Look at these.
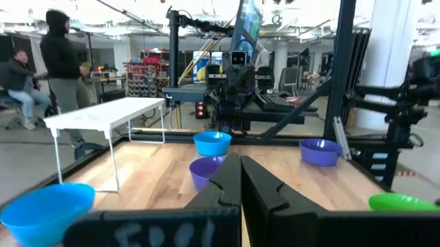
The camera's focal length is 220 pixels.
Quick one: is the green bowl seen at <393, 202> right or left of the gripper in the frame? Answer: Right
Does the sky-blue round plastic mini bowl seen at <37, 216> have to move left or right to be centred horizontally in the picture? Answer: Right
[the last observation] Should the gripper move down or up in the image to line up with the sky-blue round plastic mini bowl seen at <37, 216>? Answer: Down
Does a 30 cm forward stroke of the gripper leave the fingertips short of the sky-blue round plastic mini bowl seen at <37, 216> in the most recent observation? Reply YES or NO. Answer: NO
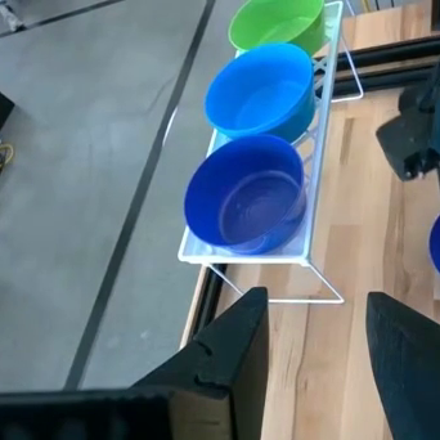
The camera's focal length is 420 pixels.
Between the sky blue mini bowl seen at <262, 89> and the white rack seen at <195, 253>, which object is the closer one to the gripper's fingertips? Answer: The white rack
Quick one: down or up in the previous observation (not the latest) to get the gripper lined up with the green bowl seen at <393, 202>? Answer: Down
